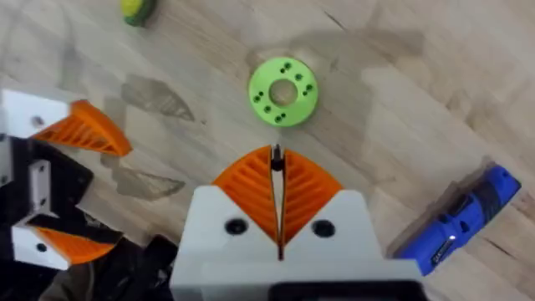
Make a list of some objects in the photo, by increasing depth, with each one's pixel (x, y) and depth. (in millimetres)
green round disc: [273, 69]; 383 mm
blue electric screwdriver: [473, 210]; 406 mm

